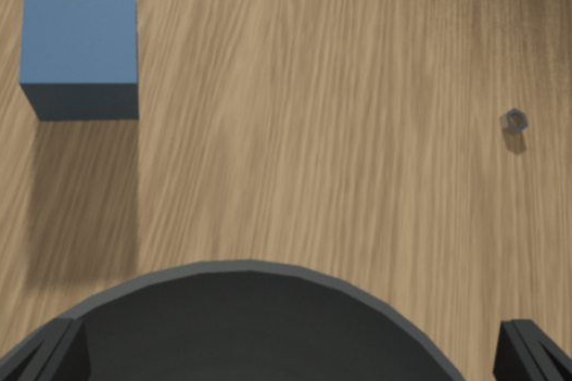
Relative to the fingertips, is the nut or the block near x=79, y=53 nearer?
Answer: Closer one's the block.
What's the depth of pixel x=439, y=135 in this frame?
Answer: Depth: 21.9 centimetres.
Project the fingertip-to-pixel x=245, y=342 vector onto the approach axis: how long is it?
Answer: 6.5 centimetres ahead.
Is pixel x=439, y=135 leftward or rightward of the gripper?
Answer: Looks like right.
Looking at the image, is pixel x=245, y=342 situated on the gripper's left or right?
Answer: Left, that's it.
